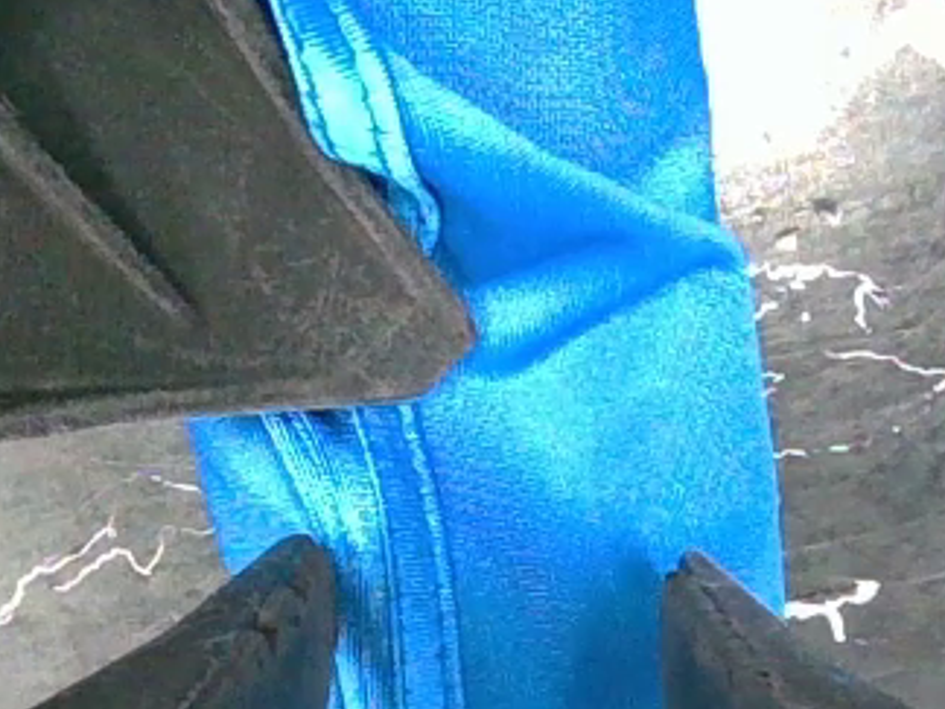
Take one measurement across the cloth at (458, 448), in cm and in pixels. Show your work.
Actual size: about 7.4 cm
Edge pixels: (206, 473), (766, 418)
Size in pixels = sqrt((766 - 206)^2 + (473 - 418)^2) = 563 px
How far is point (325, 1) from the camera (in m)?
0.128
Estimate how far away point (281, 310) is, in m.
0.136
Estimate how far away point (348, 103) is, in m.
0.129
